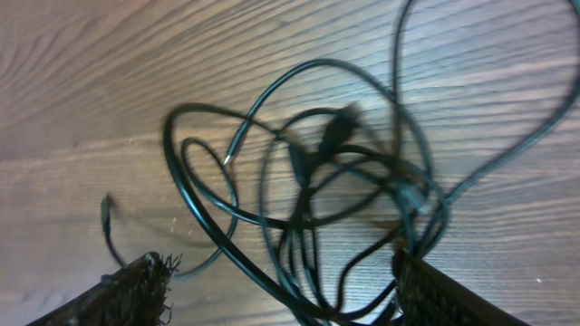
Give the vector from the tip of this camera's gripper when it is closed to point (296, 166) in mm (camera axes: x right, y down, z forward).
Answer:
(8, -31, 140)

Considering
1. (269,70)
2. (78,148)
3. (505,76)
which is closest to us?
(505,76)

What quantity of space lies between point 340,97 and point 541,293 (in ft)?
0.618

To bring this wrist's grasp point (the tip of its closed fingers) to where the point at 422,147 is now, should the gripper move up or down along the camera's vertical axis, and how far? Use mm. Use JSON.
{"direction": "up", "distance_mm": 45}

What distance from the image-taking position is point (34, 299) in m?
0.357

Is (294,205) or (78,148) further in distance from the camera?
(78,148)

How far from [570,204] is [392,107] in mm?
124

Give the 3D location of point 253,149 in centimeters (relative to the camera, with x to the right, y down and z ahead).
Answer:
(-2.8, -1.0, 24.4)

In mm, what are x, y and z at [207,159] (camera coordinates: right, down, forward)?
(-71, -2, 259)

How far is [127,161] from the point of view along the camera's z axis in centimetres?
28.7

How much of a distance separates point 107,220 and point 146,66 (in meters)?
0.164

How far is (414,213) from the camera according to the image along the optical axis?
211 millimetres

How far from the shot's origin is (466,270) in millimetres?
205

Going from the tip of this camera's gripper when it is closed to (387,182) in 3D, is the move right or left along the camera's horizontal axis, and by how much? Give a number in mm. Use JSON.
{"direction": "right", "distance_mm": 73}

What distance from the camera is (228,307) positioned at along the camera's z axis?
0.886 feet

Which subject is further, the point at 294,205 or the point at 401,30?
the point at 294,205

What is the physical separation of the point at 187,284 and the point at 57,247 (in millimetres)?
176

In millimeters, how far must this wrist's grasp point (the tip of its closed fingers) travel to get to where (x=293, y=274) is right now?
163

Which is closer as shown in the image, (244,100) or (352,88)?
(352,88)

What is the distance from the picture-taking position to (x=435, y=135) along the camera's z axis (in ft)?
0.661

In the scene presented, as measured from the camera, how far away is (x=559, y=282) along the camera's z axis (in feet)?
0.620

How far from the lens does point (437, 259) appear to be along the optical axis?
21.0 cm

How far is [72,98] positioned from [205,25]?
16.9 cm

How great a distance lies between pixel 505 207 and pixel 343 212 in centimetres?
10.8

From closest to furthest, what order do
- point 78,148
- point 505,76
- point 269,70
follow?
point 505,76, point 269,70, point 78,148

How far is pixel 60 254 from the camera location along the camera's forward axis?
13.11 inches

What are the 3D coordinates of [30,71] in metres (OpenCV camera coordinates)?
(-0.278, -0.098, 0.315)
